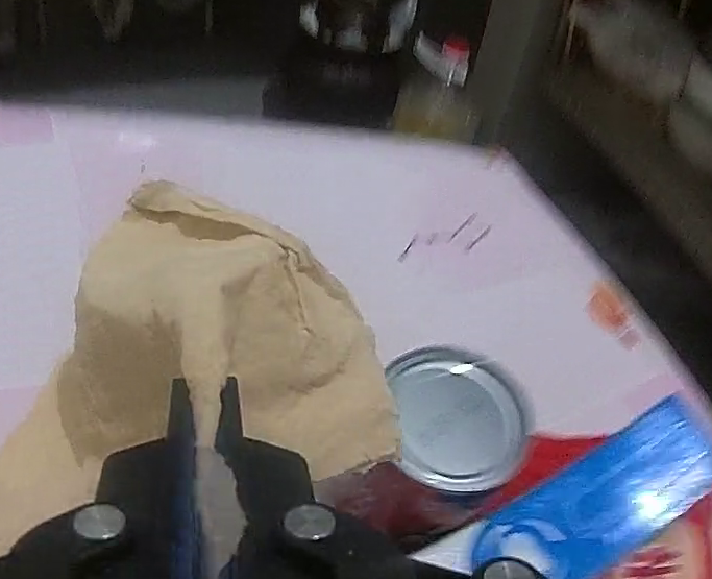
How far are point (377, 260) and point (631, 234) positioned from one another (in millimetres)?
1036

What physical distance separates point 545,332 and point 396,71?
33.62 inches

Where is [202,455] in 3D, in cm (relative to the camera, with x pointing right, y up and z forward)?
(-2.4, -2.7, 10.0)

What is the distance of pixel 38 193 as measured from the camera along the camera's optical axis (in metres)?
0.386

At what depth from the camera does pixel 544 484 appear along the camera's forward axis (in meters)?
0.243

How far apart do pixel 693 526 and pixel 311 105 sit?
1.133 metres

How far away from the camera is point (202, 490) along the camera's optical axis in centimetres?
9.2

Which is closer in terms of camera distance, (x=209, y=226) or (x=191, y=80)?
(x=209, y=226)

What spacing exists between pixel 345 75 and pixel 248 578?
117.9 cm

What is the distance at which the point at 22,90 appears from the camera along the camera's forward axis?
4.104 feet

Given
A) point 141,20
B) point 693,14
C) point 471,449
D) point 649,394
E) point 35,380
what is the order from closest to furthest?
point 471,449 < point 35,380 < point 649,394 < point 693,14 < point 141,20

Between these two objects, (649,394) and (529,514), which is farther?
(649,394)

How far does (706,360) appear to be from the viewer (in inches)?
44.10

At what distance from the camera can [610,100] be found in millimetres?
970

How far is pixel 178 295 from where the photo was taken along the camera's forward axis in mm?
130

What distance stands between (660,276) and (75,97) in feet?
4.288

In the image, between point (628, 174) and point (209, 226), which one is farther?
point (628, 174)

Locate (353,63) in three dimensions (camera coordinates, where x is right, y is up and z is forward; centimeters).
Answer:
(0.7, 42.2, 115.7)

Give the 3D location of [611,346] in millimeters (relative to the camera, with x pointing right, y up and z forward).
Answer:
(179, -41, 419)

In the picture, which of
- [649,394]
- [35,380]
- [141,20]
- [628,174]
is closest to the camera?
[35,380]

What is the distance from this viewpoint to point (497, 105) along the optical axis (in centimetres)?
113.4

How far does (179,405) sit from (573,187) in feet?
4.406

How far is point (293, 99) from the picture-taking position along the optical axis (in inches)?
49.96
